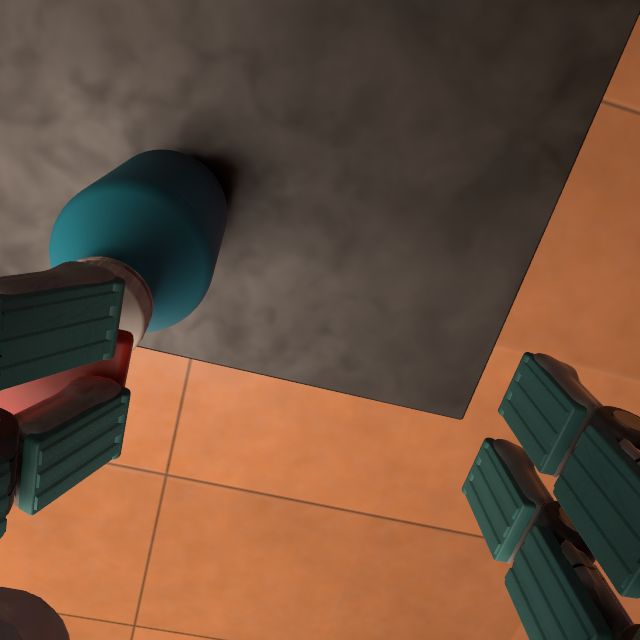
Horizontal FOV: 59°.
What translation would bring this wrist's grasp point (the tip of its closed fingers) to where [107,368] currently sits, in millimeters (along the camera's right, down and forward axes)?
(-43, -5, -14)

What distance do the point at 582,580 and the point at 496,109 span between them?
247 millimetres

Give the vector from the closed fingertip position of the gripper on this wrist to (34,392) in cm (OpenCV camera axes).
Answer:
(-6.1, 0.1, -1.3)

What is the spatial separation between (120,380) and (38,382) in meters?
0.019

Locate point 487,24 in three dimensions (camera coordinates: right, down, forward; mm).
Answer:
(84, -148, 280)

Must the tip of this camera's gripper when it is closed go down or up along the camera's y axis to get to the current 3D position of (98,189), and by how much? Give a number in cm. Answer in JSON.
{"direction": "up", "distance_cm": 6.5}

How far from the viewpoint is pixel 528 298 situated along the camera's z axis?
1259 millimetres

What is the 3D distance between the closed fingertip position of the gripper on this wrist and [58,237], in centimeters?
11.7

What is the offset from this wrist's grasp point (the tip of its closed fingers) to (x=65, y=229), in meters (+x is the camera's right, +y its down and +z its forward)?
(-0.085, -0.050, 0.058)

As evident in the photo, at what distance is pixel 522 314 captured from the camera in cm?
127.4

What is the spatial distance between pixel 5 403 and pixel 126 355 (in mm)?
32

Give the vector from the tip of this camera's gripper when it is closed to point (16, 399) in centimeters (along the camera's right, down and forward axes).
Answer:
(-6.5, 0.3, -1.2)

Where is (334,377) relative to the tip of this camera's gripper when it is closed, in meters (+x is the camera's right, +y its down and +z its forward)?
(0.017, 0.020, 0.207)

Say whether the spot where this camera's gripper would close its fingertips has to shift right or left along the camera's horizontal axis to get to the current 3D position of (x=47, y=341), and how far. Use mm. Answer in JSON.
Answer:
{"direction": "left", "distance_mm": 45}

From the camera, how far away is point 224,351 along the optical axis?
0.345 m

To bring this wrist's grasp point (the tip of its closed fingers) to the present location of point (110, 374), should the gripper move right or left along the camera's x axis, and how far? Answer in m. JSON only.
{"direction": "left", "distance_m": 0.042}

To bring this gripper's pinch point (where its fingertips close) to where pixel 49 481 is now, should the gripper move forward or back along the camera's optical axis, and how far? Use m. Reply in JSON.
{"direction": "back", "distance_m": 0.031}

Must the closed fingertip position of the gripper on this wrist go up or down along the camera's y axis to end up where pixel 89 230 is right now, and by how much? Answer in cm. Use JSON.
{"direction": "up", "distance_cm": 4.8}

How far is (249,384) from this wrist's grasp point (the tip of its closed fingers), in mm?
1191

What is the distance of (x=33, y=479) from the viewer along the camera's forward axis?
0.367 ft
